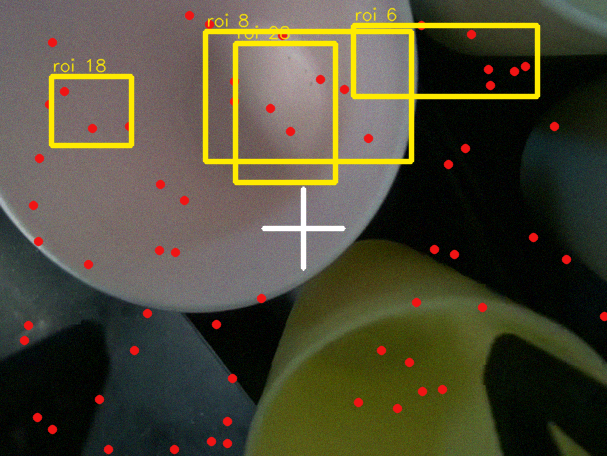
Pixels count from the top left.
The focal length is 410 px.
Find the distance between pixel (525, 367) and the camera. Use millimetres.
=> 87
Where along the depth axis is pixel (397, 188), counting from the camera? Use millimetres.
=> 157
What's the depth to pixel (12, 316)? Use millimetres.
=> 169
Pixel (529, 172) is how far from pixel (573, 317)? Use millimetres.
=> 65
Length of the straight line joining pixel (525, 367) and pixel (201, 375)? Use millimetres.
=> 131
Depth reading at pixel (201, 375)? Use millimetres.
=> 175
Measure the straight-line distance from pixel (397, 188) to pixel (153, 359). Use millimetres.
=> 125
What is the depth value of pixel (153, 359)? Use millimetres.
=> 174
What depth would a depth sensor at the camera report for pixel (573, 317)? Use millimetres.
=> 167
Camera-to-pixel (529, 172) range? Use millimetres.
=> 146
